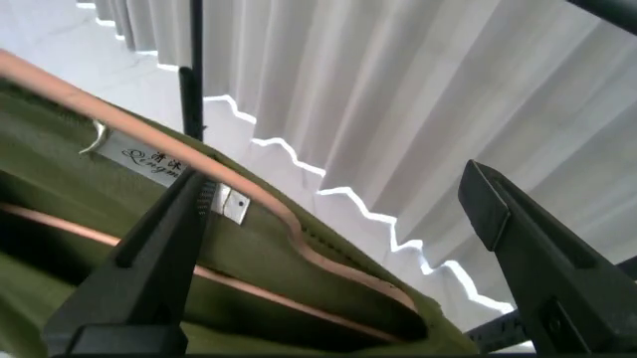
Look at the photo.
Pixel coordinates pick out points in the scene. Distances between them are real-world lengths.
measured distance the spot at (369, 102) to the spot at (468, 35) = 0.4 meters
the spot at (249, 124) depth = 1.6 meters
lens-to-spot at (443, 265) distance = 1.3 meters
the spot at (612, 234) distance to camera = 0.9 meters
